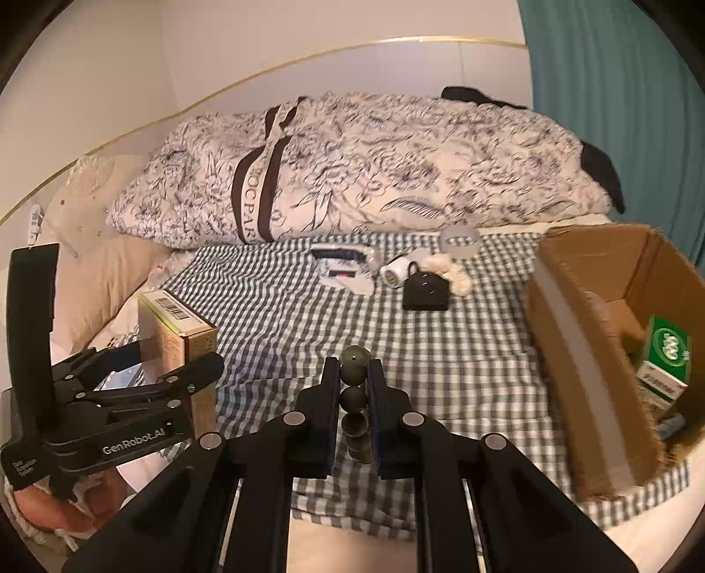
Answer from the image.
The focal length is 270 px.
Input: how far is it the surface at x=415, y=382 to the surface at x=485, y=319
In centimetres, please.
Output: about 14.6 centimetres
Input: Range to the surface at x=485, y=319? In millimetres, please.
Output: about 359 millimetres
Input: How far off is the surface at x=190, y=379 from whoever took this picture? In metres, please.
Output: about 0.124 metres
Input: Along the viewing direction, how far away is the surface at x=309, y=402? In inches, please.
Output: about 3.5 inches
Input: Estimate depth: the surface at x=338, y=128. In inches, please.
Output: about 27.2 inches
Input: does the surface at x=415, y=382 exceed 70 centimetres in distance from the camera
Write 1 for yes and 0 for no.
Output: 0
